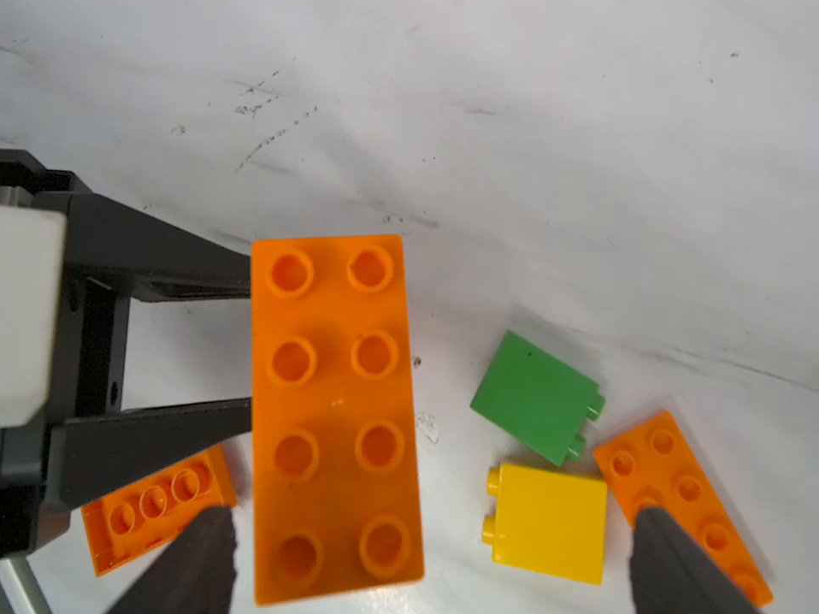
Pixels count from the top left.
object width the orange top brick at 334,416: 3 centimeters
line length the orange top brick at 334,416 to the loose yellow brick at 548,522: 13 centimeters
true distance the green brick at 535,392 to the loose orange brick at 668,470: 5 centimeters
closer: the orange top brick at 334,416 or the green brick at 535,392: The orange top brick
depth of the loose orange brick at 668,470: 21 centimeters
